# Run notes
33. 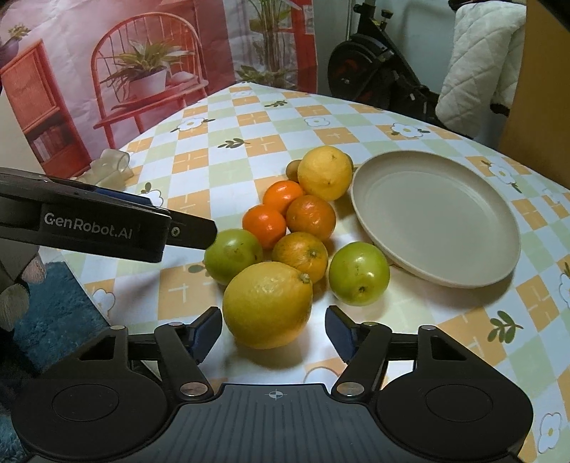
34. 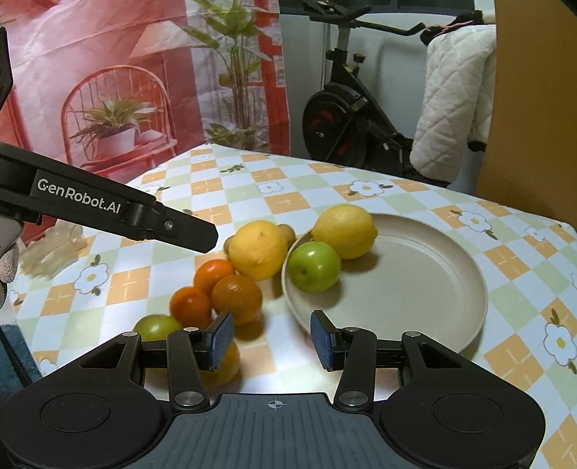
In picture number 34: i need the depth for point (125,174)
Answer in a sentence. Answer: From the lens, point (125,174) is about 900 mm away.
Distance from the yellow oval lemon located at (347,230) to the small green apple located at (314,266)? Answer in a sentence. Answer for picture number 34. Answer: The distance of the small green apple located at (314,266) from the yellow oval lemon located at (347,230) is about 53 mm.
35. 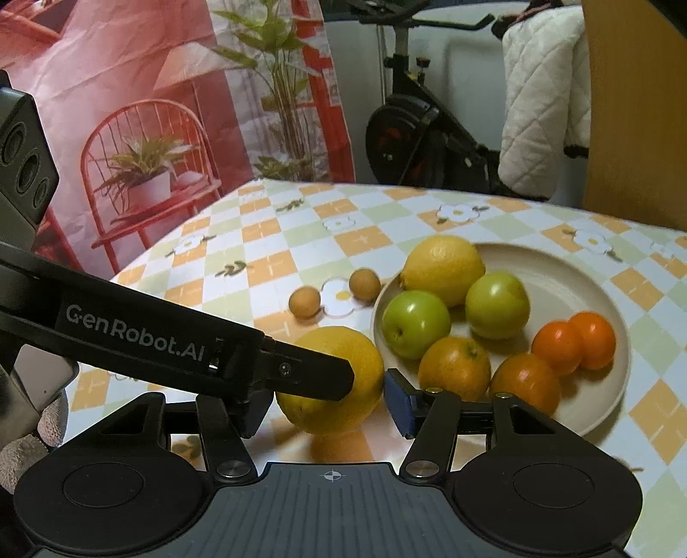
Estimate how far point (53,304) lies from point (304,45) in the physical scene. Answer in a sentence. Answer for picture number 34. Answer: As the crow flies, point (304,45) to point (53,304) is 1644 mm.
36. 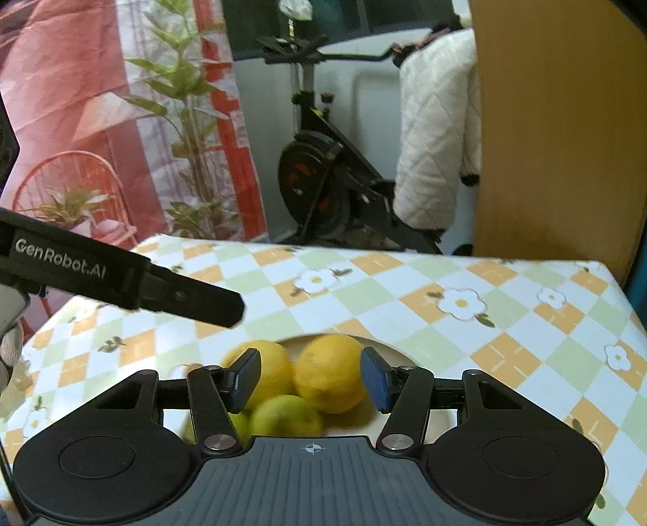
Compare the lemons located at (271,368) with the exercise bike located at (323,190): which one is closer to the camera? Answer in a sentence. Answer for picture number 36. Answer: Checking the lemons located at (271,368) against the exercise bike located at (323,190), the one with less depth is the lemons.
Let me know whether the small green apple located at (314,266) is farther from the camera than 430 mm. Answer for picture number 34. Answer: No
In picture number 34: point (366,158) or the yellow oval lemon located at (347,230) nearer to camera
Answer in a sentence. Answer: The nearer to the camera, of point (366,158) and the yellow oval lemon located at (347,230), is the yellow oval lemon located at (347,230).
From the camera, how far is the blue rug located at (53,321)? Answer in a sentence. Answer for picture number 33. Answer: The estimated depth of the blue rug located at (53,321) from the camera is 210 mm.
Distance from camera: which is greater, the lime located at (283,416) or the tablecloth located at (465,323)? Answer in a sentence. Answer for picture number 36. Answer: Measured from the camera, the farther of the lime located at (283,416) and the tablecloth located at (465,323) is the tablecloth.
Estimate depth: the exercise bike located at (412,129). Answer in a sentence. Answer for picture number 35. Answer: The z-distance from the camera to the exercise bike located at (412,129) is 1076 mm.
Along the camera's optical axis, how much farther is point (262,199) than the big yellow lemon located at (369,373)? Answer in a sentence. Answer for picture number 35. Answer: Relative to the big yellow lemon located at (369,373), point (262,199) is further back by 411 mm.
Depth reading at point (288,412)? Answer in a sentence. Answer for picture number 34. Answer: The estimated depth of point (288,412) from the camera is 53 mm.
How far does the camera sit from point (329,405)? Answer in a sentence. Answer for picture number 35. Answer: Point (329,405) lies at roughly 132 mm from the camera.
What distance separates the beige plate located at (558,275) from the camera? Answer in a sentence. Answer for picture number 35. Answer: The estimated depth of the beige plate located at (558,275) from the camera is 225 mm.
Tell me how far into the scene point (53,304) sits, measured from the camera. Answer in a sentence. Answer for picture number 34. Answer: Seen from the camera, point (53,304) lies at a depth of 250 mm.
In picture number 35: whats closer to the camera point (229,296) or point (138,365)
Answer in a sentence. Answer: Out of point (229,296) and point (138,365), closest to the camera is point (138,365).
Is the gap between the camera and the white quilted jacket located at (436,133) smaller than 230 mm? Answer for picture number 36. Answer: No
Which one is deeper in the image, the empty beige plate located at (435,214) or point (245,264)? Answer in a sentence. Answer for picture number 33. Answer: Ranking point (245,264) and the empty beige plate located at (435,214) by depth, the farther comes out as the empty beige plate located at (435,214).
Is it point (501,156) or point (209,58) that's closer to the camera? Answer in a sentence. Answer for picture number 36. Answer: Between point (501,156) and point (209,58), the one that comes first in depth is point (501,156).
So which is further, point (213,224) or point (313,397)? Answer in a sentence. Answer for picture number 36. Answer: Of point (213,224) and point (313,397), the one sitting further away is point (213,224).
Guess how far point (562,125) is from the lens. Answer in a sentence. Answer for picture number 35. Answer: The depth of point (562,125) is 494 mm.
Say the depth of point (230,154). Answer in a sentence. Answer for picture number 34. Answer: Relative to the camera, point (230,154) sits at a depth of 599 mm.
